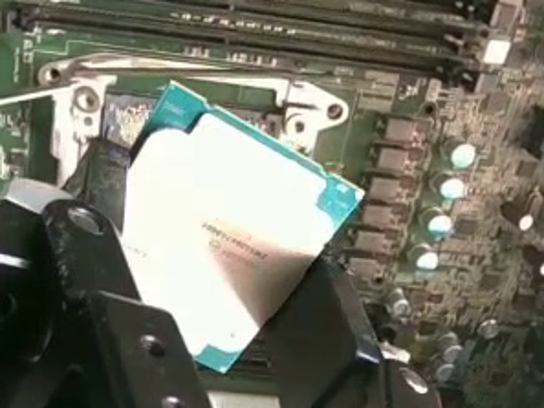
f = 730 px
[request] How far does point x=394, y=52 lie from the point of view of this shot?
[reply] Approximately 249 millimeters.
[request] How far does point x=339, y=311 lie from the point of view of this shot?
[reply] Approximately 137 millimeters.
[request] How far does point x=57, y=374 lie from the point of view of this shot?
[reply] Approximately 88 millimeters.
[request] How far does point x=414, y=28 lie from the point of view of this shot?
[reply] Approximately 246 millimeters.
